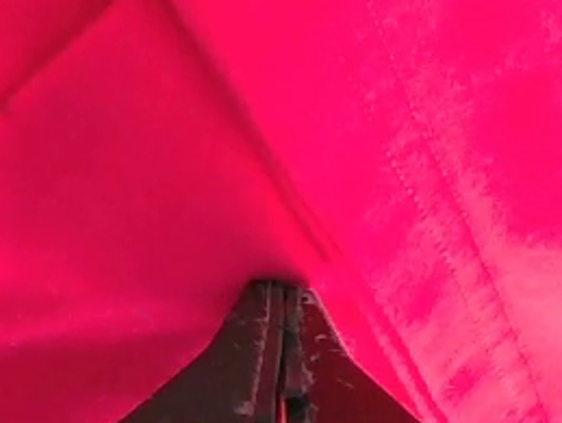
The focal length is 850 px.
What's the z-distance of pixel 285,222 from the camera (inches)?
approximately 6 in
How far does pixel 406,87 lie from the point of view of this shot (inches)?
approximately 6 in
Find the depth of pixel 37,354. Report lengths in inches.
approximately 6 in
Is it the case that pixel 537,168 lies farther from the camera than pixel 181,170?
yes
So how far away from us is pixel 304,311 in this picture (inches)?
approximately 5 in
